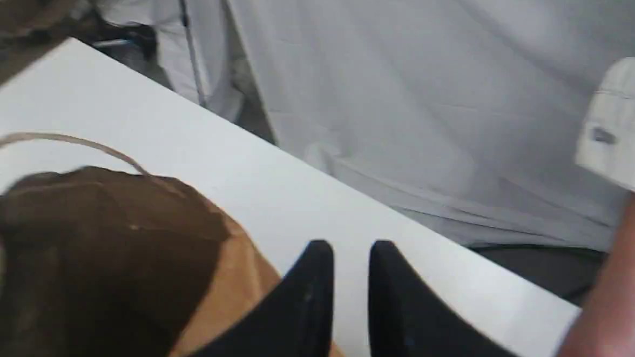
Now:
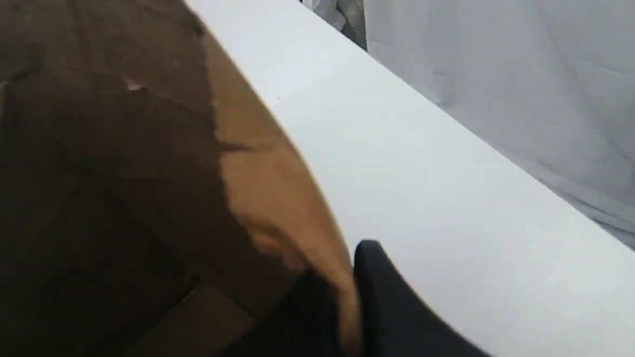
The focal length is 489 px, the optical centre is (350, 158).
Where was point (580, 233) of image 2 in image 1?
[419, 237]
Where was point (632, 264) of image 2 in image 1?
[449, 249]
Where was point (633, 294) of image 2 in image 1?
[451, 265]
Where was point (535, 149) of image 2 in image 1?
[425, 178]
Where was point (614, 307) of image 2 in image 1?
[441, 275]
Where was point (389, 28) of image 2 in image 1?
[285, 99]
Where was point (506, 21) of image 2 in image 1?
[377, 82]
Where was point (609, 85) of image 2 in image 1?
[464, 118]
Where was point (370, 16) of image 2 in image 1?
[266, 91]
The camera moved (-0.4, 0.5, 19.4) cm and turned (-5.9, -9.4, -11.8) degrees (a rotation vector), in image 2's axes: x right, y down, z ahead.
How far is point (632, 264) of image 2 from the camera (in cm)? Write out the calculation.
Match in image 1: (449, 249)
Lens distortion: small
Without the rotation = (449, 249) rotated by (5.9, 9.4, 11.8) degrees = (517, 228)
Disparity in x = 517 - 632 = -115 px
Pixels from centre = 517 - 350 = 167 px
Depth = (focal length · move right - pixels from centre · move ahead) / disparity = (489 · (-0.4) - 167 · 19.4) / (-115) = (-195.6 - 3239.8) / (-115) = -3435.4 / (-115) = 29.9 cm
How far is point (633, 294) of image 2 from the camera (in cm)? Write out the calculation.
Match in image 1: (451, 265)
Lens distortion: small
Without the rotation = (451, 265) rotated by (5.9, 9.4, 11.8) degrees = (515, 244)
Disparity in x = 515 - 633 = -118 px
Pixels from centre = 515 - 350 = 165 px
Depth = (focal length · move right - pixels from centre · move ahead) / disparity = (489 · (-0.4) - 165 · 19.4) / (-118) = (-195.6 - 3201) / (-118) = -3396.6 / (-118) = 28.8 cm
